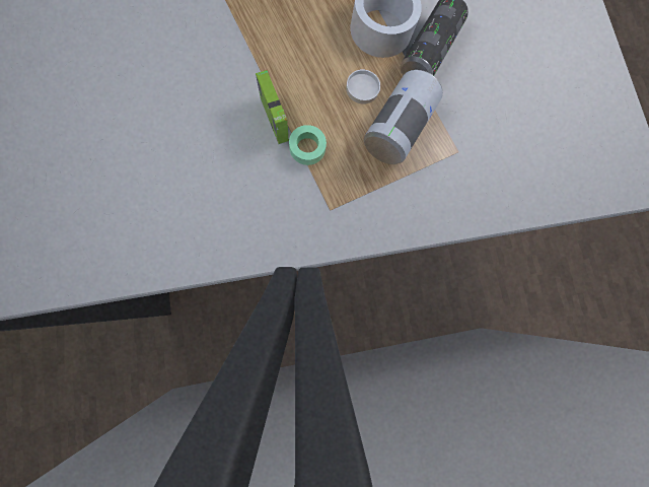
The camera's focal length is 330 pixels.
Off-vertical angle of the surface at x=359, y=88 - 90°
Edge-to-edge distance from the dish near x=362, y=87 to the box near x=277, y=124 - 11 centimetres
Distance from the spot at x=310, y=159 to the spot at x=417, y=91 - 17 centimetres
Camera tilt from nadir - 11°
